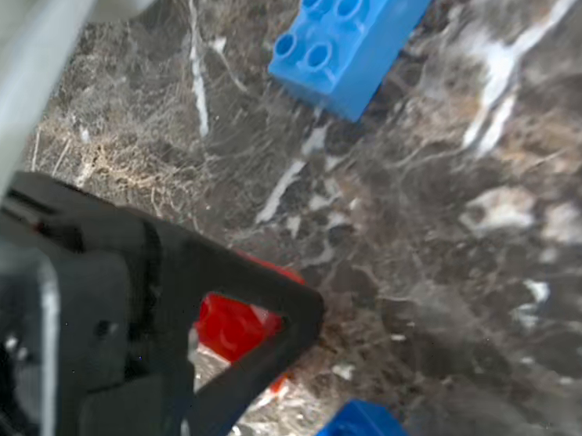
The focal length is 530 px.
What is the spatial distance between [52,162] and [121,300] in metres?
0.264

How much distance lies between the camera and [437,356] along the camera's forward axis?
0.508 feet

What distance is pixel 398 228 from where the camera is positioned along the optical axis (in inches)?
6.81

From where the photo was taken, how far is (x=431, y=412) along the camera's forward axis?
150 millimetres

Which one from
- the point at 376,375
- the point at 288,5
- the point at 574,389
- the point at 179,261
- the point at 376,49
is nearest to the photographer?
the point at 179,261

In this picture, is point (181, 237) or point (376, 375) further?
point (376, 375)

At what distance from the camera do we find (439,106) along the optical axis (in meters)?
0.180

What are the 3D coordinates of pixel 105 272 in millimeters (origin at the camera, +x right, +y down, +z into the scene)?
(-28, 8, 75)

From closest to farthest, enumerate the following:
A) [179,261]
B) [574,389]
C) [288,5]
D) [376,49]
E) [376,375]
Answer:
[179,261] < [574,389] < [376,375] < [376,49] < [288,5]

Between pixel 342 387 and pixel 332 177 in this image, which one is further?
pixel 332 177

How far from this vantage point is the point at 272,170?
208 mm

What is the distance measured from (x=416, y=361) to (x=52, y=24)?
123mm

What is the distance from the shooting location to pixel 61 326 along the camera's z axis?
2.74 inches

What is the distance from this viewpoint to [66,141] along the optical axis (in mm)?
305

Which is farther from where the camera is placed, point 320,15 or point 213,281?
point 320,15

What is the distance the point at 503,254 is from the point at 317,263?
5.4 centimetres

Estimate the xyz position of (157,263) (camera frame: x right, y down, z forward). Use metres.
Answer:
(-0.026, 0.008, 0.098)

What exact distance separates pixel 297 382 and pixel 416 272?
4.9 cm

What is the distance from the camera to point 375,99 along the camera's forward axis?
0.633 feet

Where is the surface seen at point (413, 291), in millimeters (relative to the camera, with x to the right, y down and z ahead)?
(34, 21, 164)

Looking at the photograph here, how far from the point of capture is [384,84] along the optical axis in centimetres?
19.3
